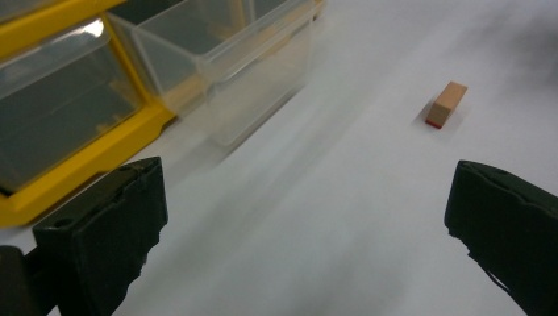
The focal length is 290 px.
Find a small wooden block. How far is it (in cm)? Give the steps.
Location: (446, 102)
Edges: (430, 124), (459, 85)
Size in the image = √((459 - 430)² + (124 - 85)²) = 49 px
True size ≈ 4.1 cm
Distance = focal length · true size / size in the image = 290 · 4.1 / 49 = 24.3 cm
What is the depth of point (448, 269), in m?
0.180
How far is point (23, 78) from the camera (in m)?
0.167
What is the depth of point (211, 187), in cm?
22.7
